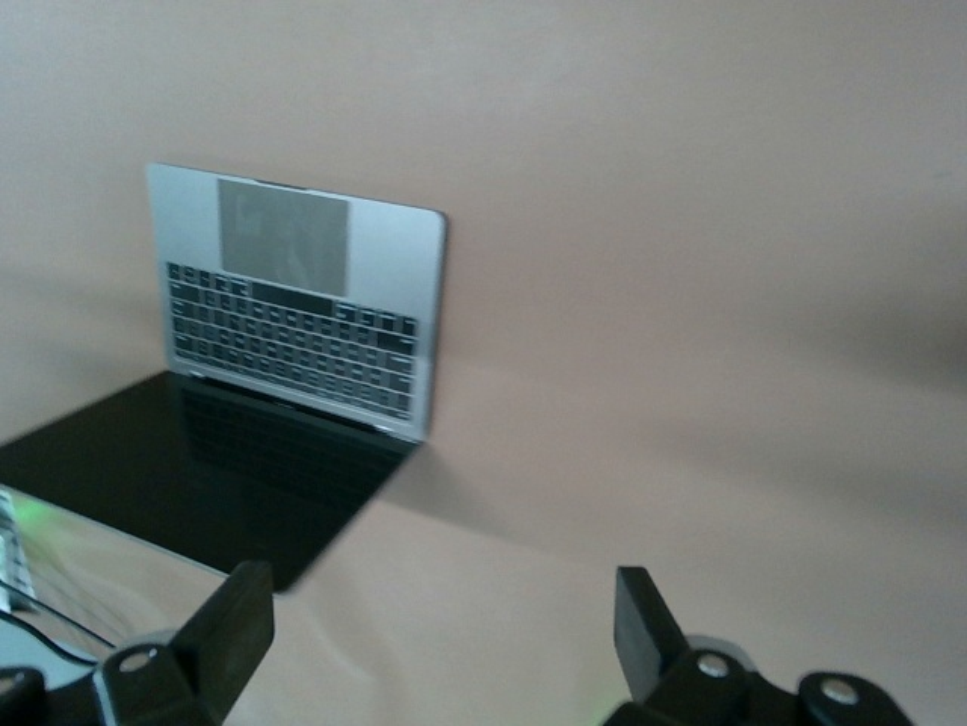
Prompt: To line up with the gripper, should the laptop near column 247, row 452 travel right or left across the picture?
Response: Right

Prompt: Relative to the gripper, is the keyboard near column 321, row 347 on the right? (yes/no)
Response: No

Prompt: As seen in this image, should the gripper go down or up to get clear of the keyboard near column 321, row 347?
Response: Down

